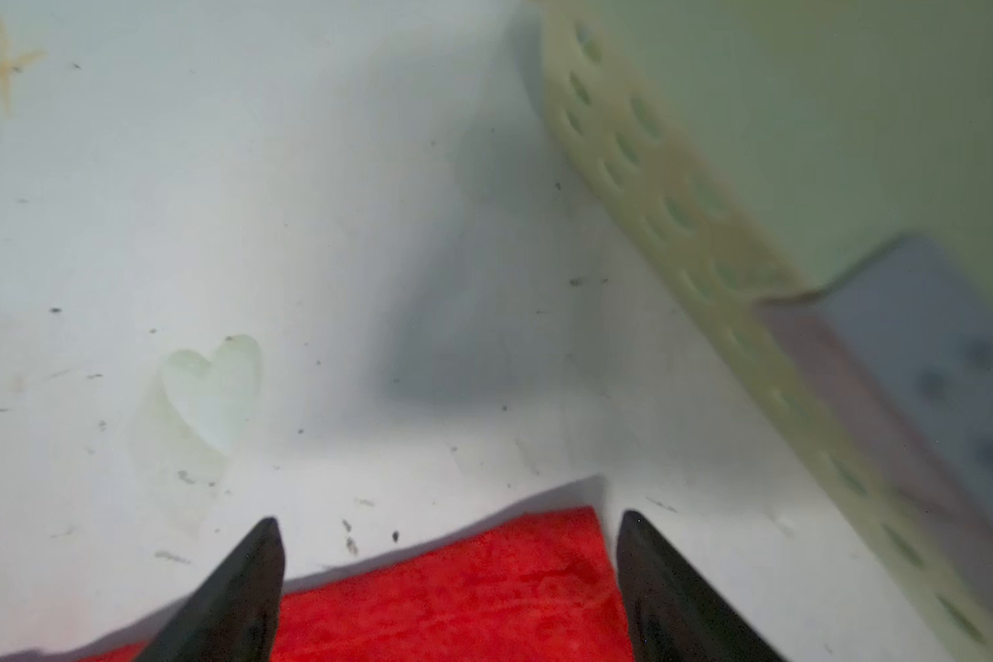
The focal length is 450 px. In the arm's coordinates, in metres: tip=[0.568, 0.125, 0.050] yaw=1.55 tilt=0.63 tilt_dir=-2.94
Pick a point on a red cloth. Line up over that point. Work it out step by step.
Red cloth: at (514, 593)
Where the gripper would land: (455, 486)
Error right in the image ≈ 0.016 m
Error up in the image ≈ -0.025 m
Image right, in the arm's axes = (cos(yaw), sin(yaw)) = (cos(1.55), sin(1.55)) = (0.021, 1.000)
Image up, in the arm's axes = (-sin(yaw), cos(yaw)) = (-1.000, 0.021)
Move = error right × image right + error up × image up = 0.016 × (0.021, 1.000) + (-0.025) × (-1.000, 0.021) = (0.025, 0.015) m
Target = tip + move = (0.568, 0.125) + (0.025, 0.015) = (0.593, 0.140) m
Distance to move = √(0.025² + 0.015²) = 0.029 m
Already lined up (within 0.02 m)? 0.029 ≥ 0.02, so no
